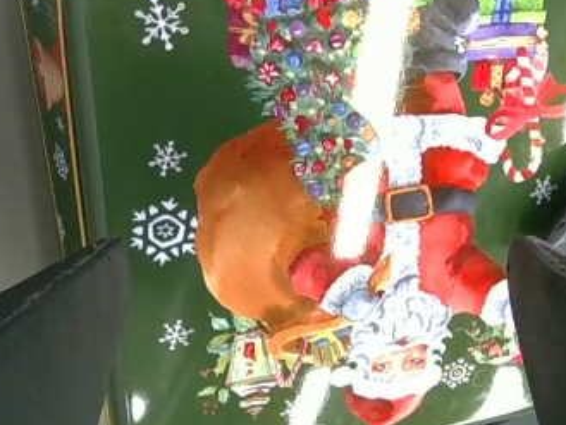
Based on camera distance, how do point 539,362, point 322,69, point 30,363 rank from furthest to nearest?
point 322,69 > point 539,362 > point 30,363

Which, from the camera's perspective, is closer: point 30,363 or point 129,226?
point 30,363

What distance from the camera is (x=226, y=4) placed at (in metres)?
0.16

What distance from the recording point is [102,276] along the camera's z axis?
5.36 inches

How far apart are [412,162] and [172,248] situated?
6.9 centimetres

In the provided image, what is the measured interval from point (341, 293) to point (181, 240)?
5.0 cm

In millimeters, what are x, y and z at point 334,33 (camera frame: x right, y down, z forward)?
(13, -45, 166)

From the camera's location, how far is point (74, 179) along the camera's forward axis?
0.17 meters

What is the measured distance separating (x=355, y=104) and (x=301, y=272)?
50mm

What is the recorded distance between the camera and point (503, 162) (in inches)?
7.62

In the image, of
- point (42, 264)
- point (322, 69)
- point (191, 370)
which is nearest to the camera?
point (322, 69)

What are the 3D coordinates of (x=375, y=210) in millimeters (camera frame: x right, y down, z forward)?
(26, -1, 188)

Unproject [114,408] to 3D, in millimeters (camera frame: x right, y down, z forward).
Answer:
(-47, 54, 192)

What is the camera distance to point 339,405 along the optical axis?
0.21 m

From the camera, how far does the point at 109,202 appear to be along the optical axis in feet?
0.55

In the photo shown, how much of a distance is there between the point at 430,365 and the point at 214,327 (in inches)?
2.85

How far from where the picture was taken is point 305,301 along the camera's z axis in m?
0.19

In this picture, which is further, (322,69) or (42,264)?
(42,264)

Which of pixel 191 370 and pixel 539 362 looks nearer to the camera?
pixel 539 362

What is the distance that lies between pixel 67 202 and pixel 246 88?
0.06 metres

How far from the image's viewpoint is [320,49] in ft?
0.55

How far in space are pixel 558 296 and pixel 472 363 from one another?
110 millimetres

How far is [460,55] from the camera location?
17.7 cm
